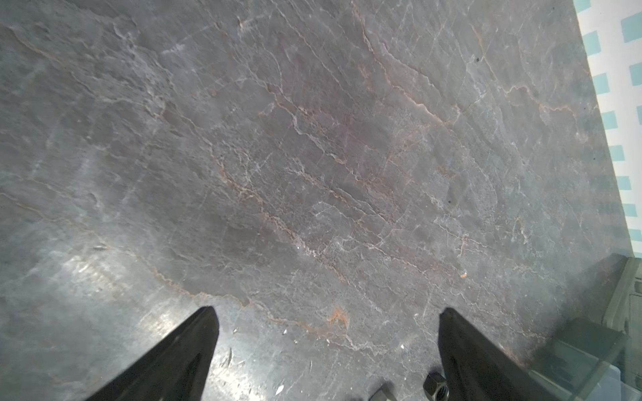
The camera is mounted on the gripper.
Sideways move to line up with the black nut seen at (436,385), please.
Right by 101 mm
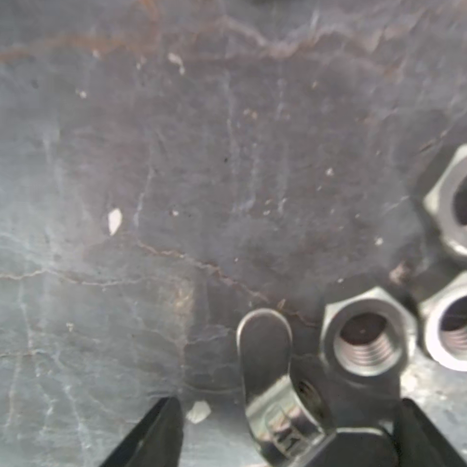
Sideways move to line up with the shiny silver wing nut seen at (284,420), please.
Right by 1 mm
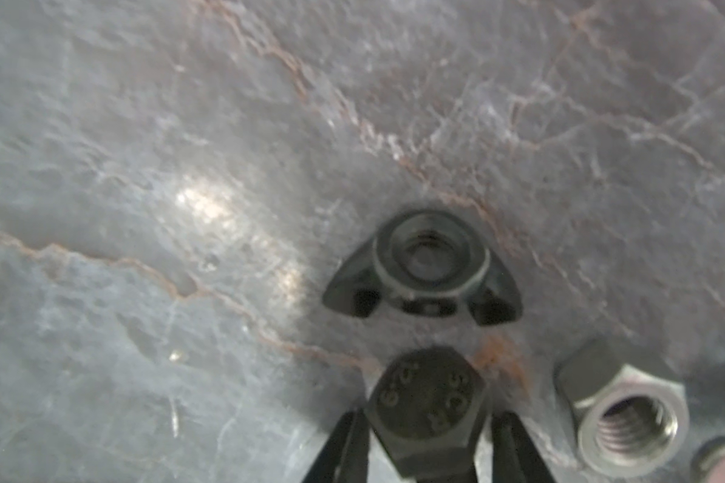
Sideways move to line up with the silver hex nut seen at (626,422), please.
Right by 44 mm
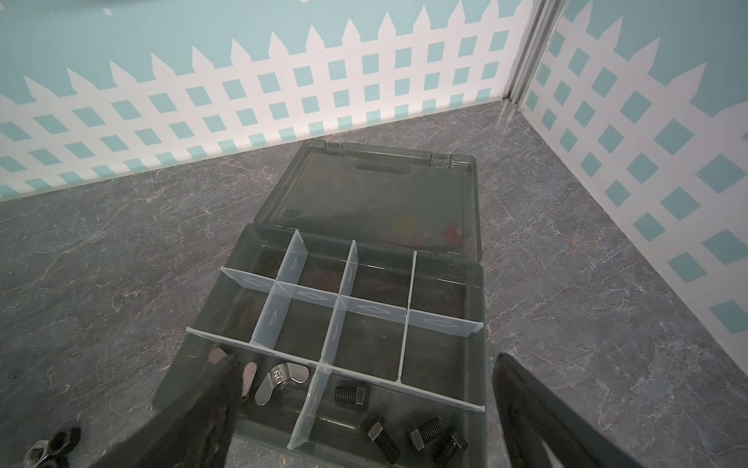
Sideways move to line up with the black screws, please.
Right by 52 mm
